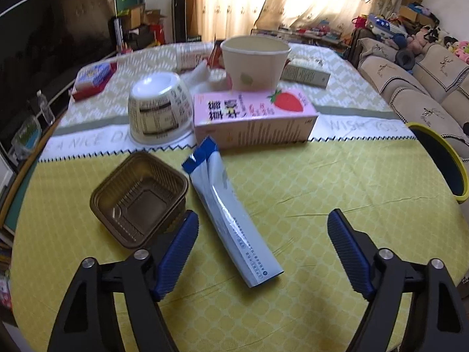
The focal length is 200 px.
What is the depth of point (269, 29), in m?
2.254
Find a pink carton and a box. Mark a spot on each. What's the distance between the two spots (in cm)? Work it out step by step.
Pink carton: pixel (235, 118), depth ≈ 17.2 cm
Box: pixel (304, 71), depth ≈ 30.0 cm
Gap across the image ≈ 14.5 cm
Depth gap = 30.0 − 17.2 = 12.8 cm
Distance = √(gap across the image² + depth gap²) = √(14.5² + 12.8²) = 19.3 cm
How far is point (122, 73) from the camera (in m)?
0.303
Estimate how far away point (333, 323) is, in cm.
10.0
